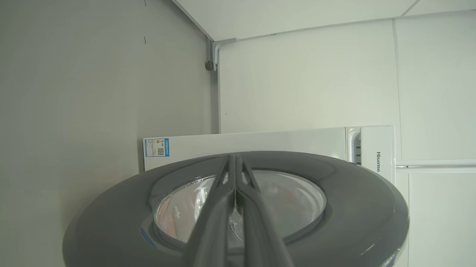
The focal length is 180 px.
distance camera to the point at (61, 226) (centimeters)	39.3
Euclidean the point at (61, 226)–the point at (69, 212) (centimeters)	3.1
the point at (69, 212) depth value (centimeters)	40.9
